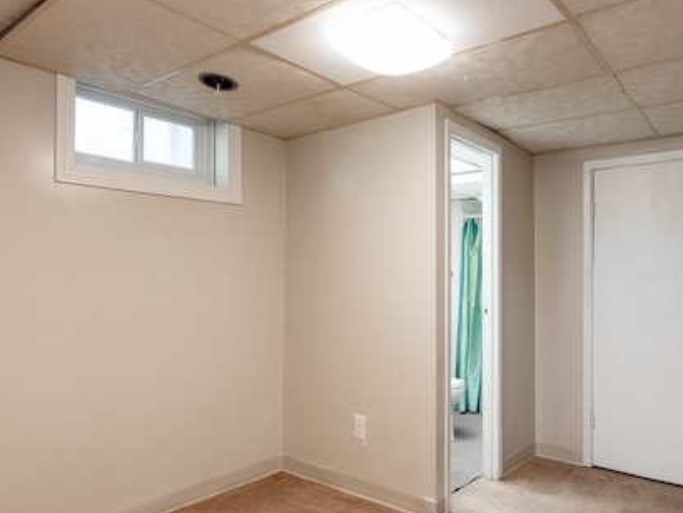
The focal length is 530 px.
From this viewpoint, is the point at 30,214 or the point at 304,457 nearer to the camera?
the point at 30,214

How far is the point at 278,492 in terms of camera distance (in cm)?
322

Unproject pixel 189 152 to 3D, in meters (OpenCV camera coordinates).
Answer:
(-0.89, -0.61, 3.37)

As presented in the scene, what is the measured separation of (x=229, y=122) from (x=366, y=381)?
5.75 feet

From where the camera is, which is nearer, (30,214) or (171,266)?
(30,214)

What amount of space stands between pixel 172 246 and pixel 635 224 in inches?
112

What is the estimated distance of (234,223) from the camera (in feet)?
11.1

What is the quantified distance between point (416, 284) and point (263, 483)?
163 centimetres

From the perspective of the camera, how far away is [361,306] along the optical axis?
317cm

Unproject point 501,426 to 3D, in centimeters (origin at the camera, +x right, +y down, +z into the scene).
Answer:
(104, 110, 328)

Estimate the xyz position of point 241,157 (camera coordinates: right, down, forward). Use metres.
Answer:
(-0.60, -0.60, 3.42)

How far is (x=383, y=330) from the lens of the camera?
3.05m

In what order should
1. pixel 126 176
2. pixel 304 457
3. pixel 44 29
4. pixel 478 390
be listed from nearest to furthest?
pixel 44 29
pixel 126 176
pixel 304 457
pixel 478 390

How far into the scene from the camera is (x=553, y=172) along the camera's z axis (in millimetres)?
3688

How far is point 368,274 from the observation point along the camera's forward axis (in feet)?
10.3

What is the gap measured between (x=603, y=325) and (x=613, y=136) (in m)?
1.24

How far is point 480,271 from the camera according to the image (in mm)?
5156

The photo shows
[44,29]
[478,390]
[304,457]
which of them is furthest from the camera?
[478,390]

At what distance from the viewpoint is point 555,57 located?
216 centimetres

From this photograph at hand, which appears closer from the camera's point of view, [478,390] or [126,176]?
[126,176]

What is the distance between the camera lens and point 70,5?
2.02 metres

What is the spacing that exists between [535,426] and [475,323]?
1.57m

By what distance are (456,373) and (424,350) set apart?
2.59m
